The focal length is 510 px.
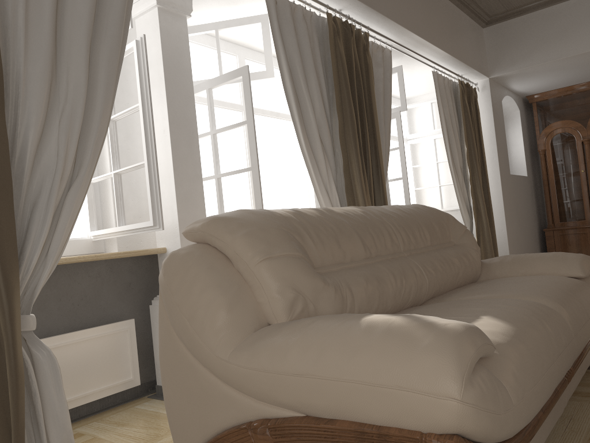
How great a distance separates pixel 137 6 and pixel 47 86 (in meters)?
1.20

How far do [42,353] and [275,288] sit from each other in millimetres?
862

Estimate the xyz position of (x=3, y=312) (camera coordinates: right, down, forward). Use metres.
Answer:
(-0.90, 0.28, 1.58)

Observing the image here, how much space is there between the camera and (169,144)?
8.90ft

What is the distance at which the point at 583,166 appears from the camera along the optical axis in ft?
20.9

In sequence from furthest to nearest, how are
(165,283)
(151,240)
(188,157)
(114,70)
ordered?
1. (151,240)
2. (188,157)
3. (114,70)
4. (165,283)

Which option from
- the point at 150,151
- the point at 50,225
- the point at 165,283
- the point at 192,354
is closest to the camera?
the point at 192,354

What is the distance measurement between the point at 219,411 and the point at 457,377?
0.71 m

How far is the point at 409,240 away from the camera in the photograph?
2.29 meters

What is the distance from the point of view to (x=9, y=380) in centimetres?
156

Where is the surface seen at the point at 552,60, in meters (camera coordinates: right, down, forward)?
(2.64, -1.65, 5.24)

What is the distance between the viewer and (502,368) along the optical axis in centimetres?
126

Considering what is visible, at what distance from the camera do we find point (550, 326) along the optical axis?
165cm

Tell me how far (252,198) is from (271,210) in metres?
2.06

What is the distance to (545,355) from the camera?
1.49 meters

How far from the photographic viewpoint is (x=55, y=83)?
189 centimetres

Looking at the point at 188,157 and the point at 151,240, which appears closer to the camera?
the point at 188,157

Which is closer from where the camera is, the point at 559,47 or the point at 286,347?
the point at 286,347

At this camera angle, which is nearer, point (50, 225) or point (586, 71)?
point (50, 225)

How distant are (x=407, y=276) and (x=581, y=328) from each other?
0.67m

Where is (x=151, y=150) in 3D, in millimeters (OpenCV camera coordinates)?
(-663, -328, 2356)

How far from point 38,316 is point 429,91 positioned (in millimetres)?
4887

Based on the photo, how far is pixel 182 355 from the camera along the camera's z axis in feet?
5.07
